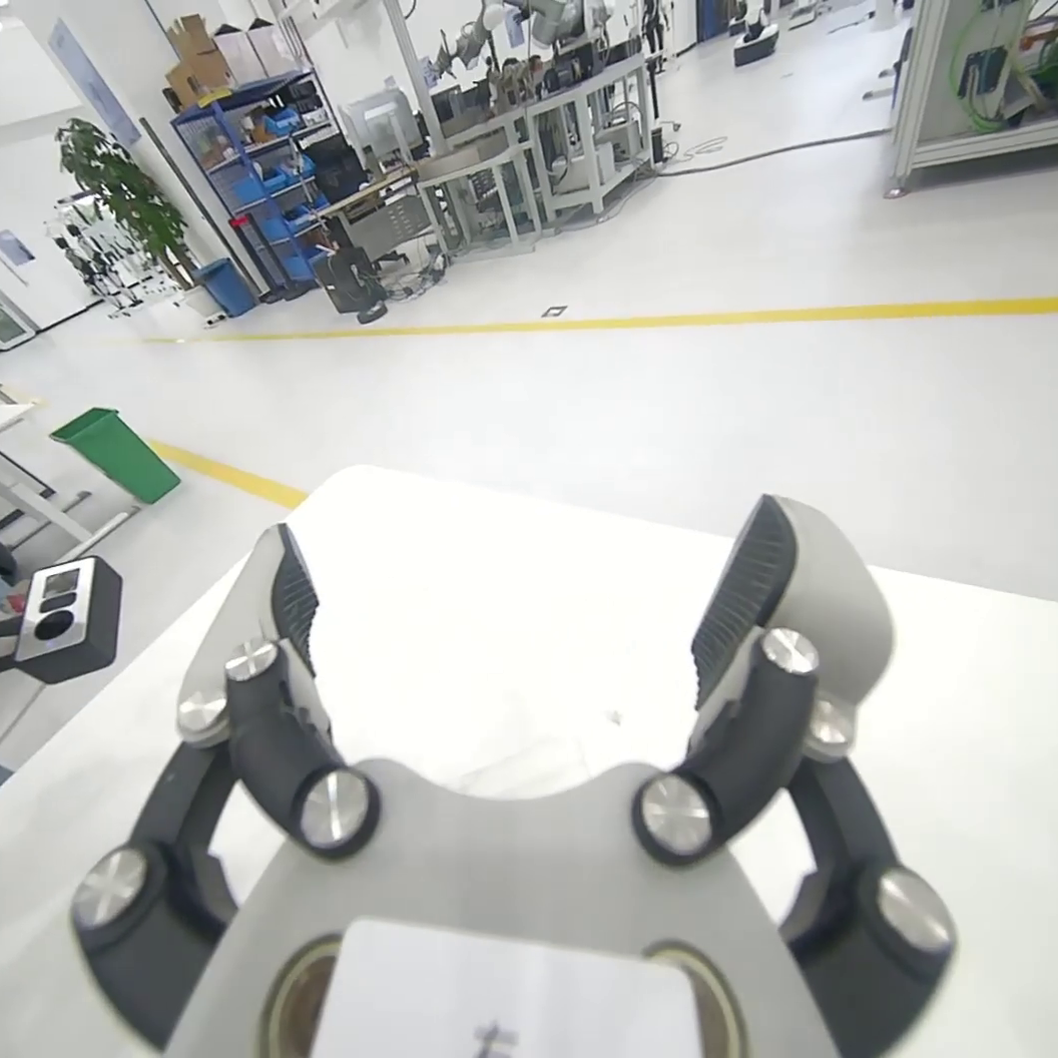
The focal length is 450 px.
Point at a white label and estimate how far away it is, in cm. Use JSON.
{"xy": [411, 990], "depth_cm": 4.3}
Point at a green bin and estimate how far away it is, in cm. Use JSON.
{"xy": [98, 435], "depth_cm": 210.8}
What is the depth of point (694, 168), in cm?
355.9
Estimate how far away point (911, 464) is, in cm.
115.6
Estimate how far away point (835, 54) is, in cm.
448.1
